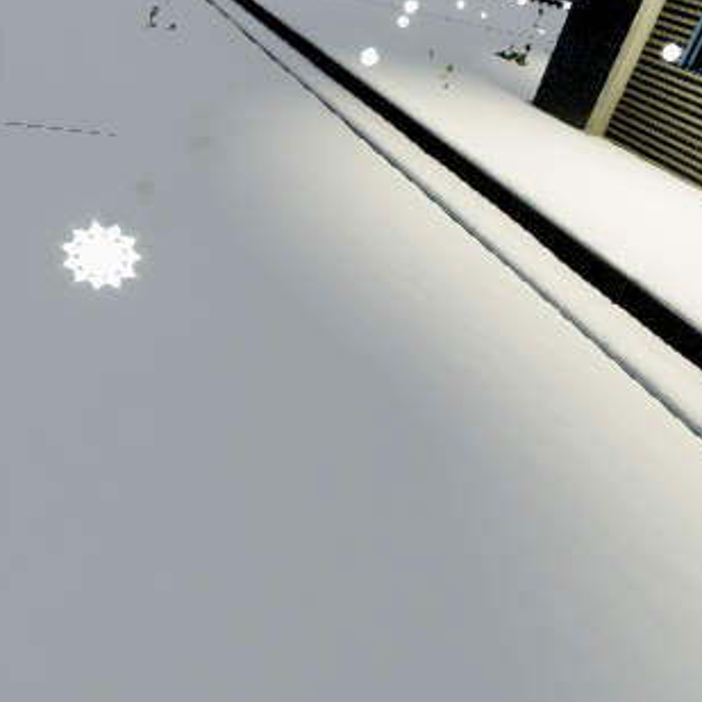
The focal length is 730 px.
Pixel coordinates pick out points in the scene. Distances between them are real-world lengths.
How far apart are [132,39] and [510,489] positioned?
6.11 m

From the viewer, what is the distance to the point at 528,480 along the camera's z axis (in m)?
2.89

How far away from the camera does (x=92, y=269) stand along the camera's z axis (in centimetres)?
163

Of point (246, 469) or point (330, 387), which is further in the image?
point (330, 387)

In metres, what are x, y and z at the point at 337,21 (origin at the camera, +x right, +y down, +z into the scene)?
(-0.21, -4.63, 9.72)

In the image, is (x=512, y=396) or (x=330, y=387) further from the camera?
(x=512, y=396)

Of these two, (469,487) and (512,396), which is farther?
(512,396)

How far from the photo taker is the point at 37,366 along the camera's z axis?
2527 mm

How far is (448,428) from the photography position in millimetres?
3005

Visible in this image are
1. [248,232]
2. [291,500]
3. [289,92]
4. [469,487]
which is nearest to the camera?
[291,500]

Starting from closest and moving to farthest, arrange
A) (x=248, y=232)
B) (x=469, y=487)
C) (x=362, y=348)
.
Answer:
(x=469, y=487) → (x=362, y=348) → (x=248, y=232)

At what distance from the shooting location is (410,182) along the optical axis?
5.43 metres

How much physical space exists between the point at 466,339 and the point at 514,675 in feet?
5.85

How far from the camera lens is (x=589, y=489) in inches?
116

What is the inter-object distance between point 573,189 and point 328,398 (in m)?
3.45

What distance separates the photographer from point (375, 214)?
185 inches

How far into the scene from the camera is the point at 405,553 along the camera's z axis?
7.81ft

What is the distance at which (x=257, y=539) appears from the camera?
2.23 m

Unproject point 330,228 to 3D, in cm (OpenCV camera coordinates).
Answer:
(-14, -75, 430)

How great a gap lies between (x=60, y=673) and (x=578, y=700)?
4.44ft

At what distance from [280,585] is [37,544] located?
68cm

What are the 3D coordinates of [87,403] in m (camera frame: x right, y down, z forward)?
(-0.91, 0.17, 2.46)

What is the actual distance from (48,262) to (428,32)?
971 cm
